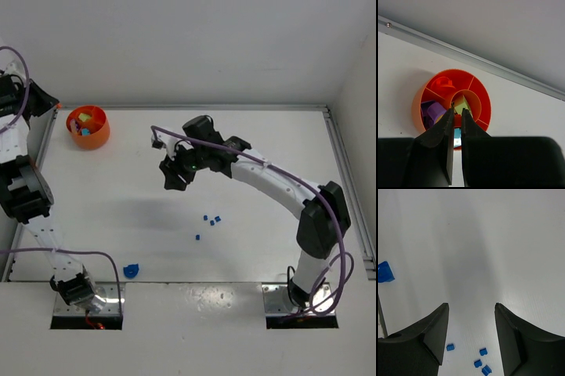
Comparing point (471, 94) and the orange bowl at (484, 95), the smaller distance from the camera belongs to point (471, 94).
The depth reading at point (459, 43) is 428 millimeters.
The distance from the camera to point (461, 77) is 312 millimeters.
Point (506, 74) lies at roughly 507 millimeters from the camera.
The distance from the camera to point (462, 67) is 410 millimeters.
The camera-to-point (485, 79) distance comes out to 446 millimeters.
